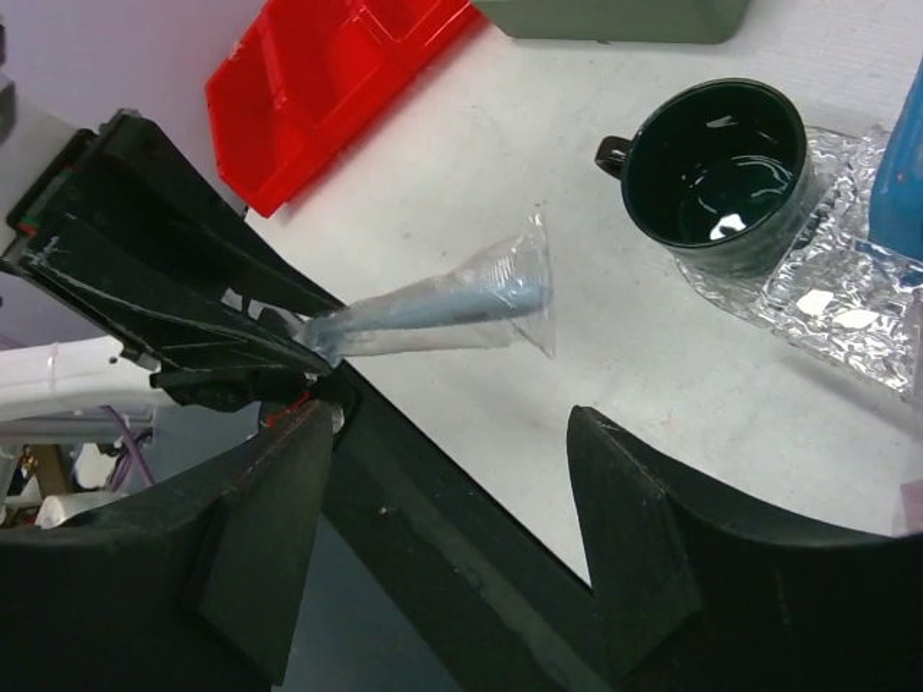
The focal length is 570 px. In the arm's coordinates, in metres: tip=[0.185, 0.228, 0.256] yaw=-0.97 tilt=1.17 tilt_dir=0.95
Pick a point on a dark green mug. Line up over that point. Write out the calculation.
Dark green mug: at (716, 173)
Spot straight below the gripper: (715, 435)
Gap right in the image ≈ 0.017 m
Gap up in the image ≈ 0.161 m
Image right, in the arm's axes = (cos(yaw), sin(yaw)) = (cos(-0.97), sin(-0.97)) = (0.565, -0.825)
Image up, in the arm's axes = (-sin(yaw), cos(yaw)) = (0.825, 0.565)
Move = gap right × image right + gap up × image up = 0.017 × (0.565, -0.825) + 0.161 × (0.825, 0.565) = (0.142, 0.077) m
Target = tip + move = (0.185, 0.228) + (0.142, 0.077) = (0.327, 0.305) m
Distance to move = √(0.142² + 0.077²) = 0.162 m
Lined up already (within 0.02 m)? 0.162 ≥ 0.02, so no
